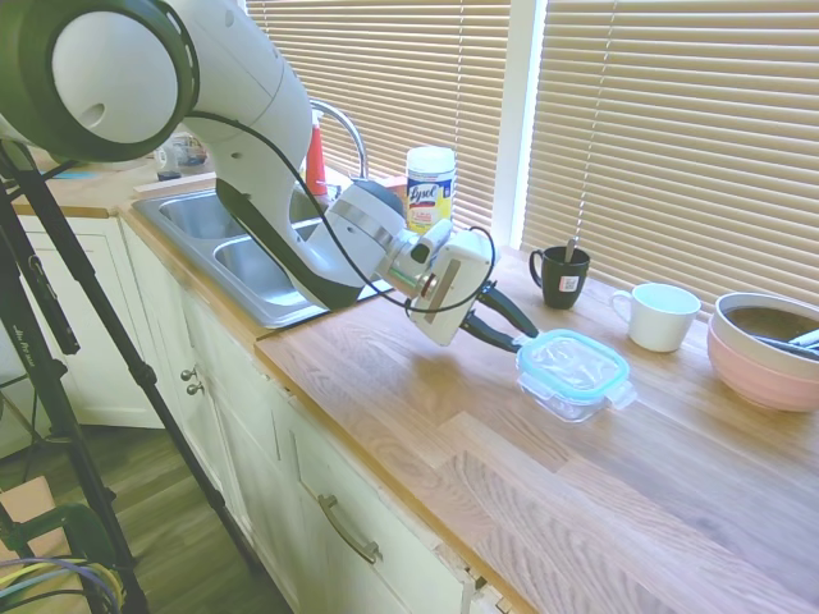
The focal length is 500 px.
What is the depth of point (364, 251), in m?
0.639
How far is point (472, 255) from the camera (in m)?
0.660
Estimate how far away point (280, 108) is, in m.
0.457
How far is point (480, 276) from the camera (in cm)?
67.8
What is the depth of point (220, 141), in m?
0.457
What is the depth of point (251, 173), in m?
0.484
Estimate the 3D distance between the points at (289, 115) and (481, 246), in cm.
30.5
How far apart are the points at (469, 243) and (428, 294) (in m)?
0.113
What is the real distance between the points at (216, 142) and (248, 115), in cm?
4.4
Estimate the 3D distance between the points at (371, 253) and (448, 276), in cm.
12.5
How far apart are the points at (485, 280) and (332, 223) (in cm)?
22.7
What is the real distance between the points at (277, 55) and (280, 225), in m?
0.167
